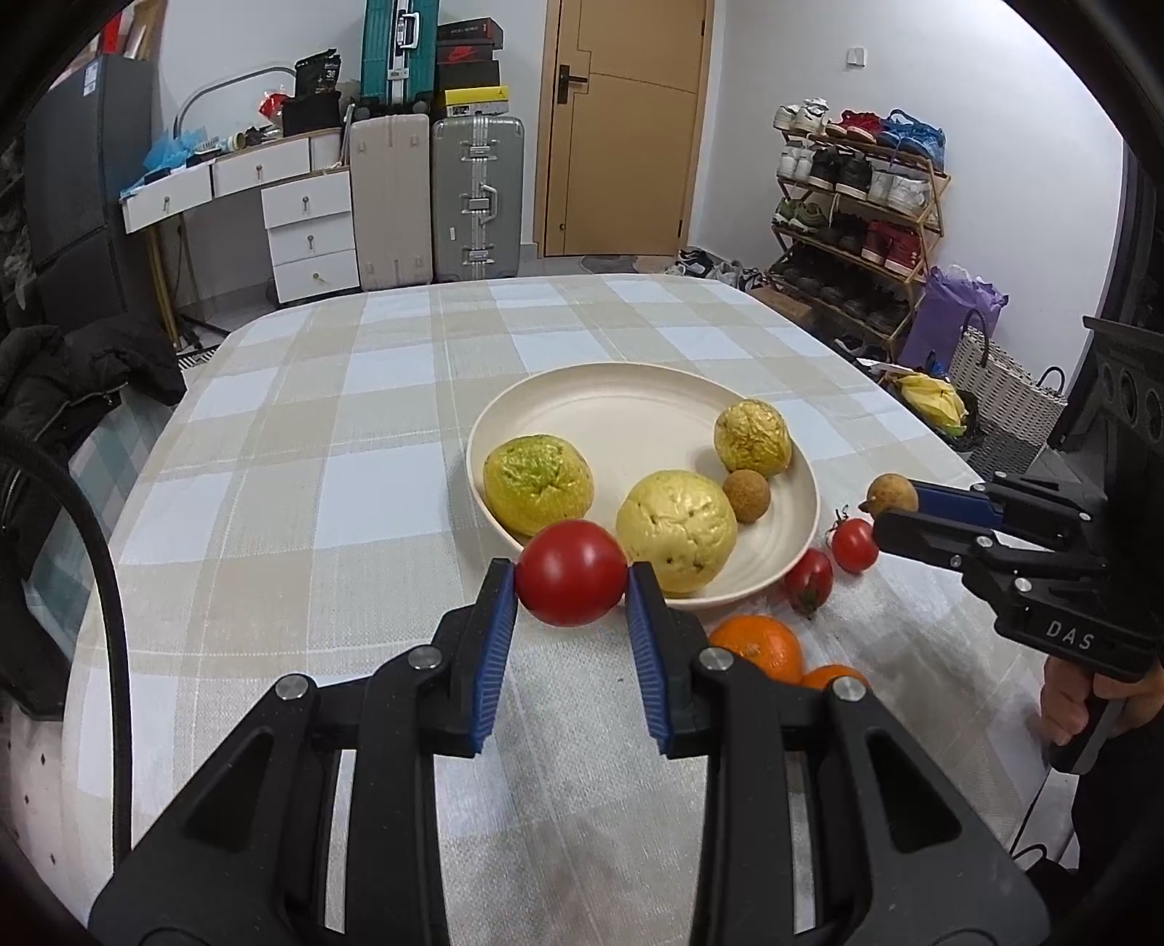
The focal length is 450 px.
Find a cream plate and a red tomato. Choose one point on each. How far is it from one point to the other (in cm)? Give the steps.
Cream plate: at (636, 422), depth ≈ 33.9 cm
Red tomato: at (572, 570), depth ≈ 11.6 cm
Offset in the image plane ≈ 7.5 cm
Depth offset = 33.9 − 11.6 = 22.3 cm
Straight-line distance = √(offset in the image plane² + depth offset²) = √(7.5² + 22.3²) = 23.5 cm
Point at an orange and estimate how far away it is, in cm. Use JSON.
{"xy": [757, 638], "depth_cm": 16.7}
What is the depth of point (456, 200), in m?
1.57
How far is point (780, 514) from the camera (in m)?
0.27
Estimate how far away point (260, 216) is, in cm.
155.3
